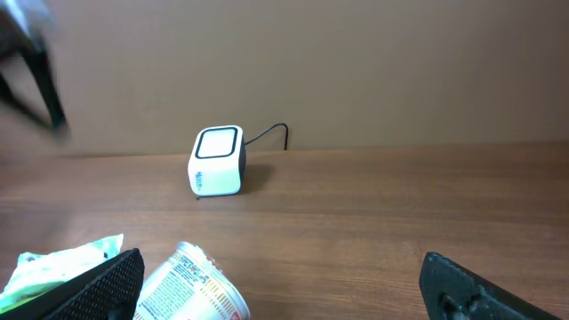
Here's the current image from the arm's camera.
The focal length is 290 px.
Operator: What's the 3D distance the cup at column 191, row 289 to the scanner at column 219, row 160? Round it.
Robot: Estimated: 11 inches.
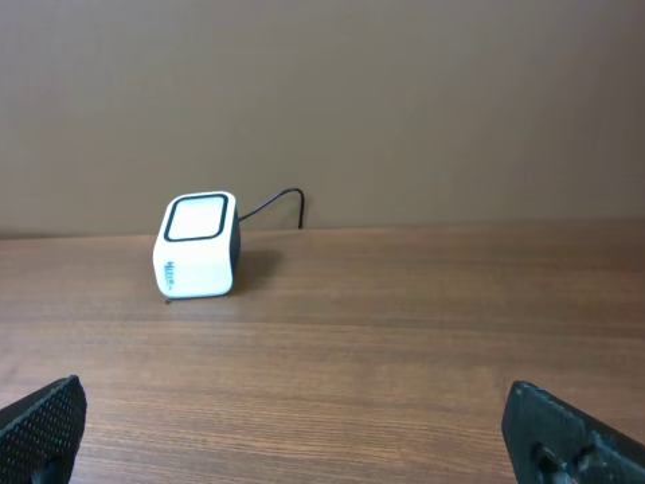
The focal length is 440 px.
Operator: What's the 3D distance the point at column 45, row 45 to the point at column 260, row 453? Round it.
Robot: Estimated: 23 inches.
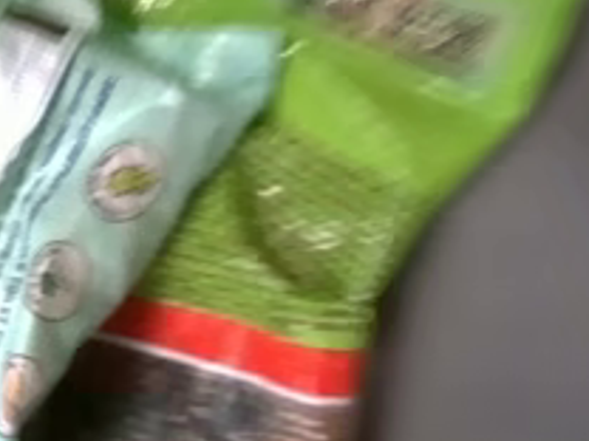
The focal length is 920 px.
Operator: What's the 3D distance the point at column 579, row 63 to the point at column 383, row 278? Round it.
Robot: Estimated: 2 inches.
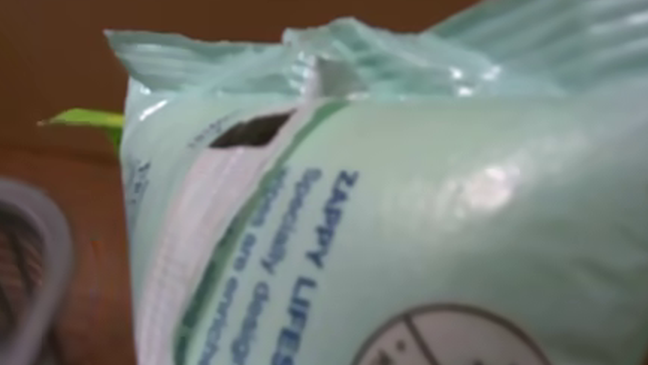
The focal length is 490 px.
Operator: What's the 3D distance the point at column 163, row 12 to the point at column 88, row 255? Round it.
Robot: Estimated: 13 inches.
